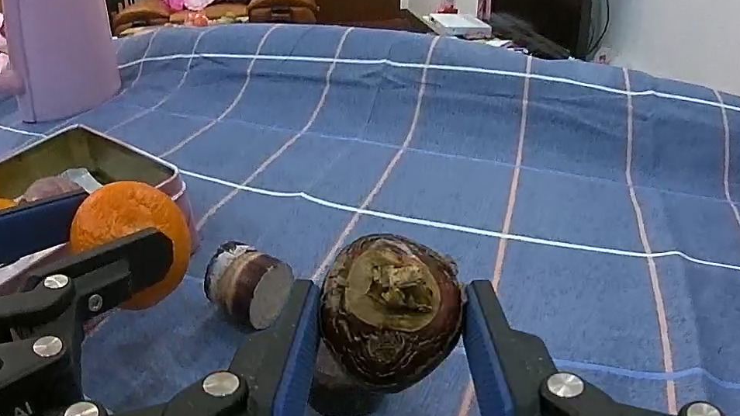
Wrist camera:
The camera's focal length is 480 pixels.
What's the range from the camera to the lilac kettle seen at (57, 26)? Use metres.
about 0.405 metres

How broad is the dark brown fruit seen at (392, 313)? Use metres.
about 0.036 metres

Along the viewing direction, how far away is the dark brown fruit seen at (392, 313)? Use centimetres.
about 10.8 centimetres

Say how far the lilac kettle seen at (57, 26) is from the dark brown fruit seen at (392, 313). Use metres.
about 0.501 metres

